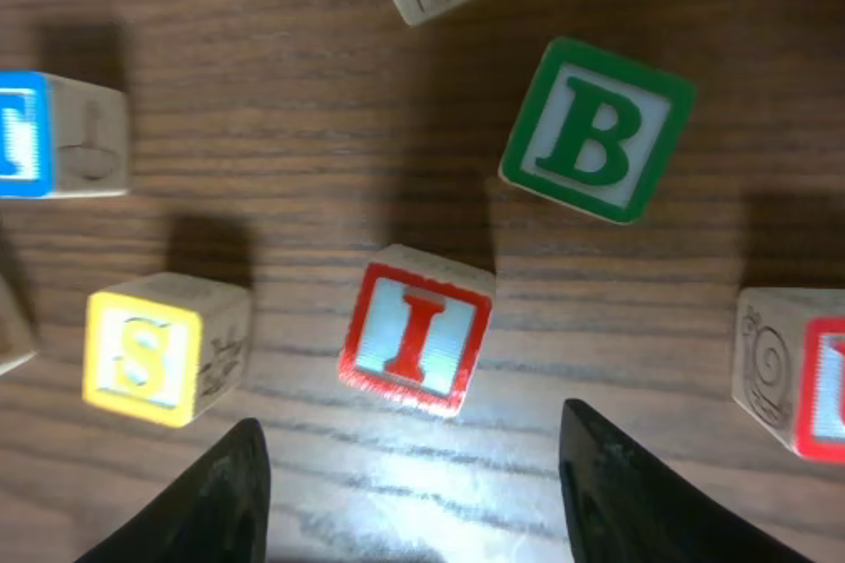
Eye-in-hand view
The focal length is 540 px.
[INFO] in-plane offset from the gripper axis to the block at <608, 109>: right by 4.2 cm, then up by 5.4 cm
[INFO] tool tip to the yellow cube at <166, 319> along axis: 4.1 cm
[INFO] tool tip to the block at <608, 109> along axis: 3.8 cm
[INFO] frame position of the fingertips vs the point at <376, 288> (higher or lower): lower
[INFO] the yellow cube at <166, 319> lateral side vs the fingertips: left
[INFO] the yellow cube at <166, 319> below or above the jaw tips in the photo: above
